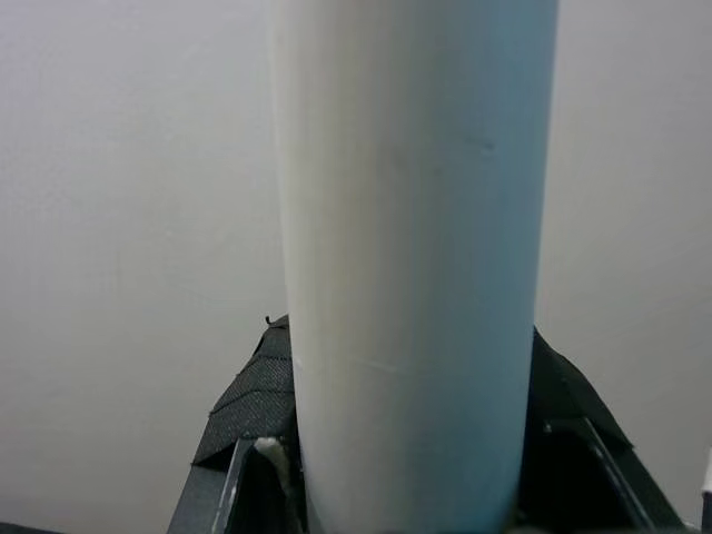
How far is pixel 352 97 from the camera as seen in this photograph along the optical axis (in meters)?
0.051

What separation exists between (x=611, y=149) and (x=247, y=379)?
0.371m

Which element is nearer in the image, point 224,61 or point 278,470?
point 278,470

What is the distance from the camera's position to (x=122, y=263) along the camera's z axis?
352mm

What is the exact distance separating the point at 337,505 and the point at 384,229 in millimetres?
37

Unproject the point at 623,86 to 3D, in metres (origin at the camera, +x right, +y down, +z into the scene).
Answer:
(0.201, -0.138, 0.341)

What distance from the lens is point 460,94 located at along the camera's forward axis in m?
0.050

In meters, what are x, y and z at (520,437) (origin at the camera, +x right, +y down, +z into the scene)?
(0.022, 0.024, 0.063)

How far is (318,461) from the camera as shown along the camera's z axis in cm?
6.0

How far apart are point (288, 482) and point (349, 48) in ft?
0.187

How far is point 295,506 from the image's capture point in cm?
6.5

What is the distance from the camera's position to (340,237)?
0.055 metres

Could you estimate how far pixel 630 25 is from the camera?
0.329 meters

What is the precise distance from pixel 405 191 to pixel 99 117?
35.7cm

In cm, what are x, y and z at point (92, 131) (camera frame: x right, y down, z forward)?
(-19.8, -10.1, 33.4)

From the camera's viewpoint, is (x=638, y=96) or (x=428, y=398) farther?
(x=638, y=96)

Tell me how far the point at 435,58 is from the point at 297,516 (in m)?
0.064

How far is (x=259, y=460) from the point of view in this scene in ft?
0.202

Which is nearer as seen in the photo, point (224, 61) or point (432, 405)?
point (432, 405)

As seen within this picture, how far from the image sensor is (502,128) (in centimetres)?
5.3
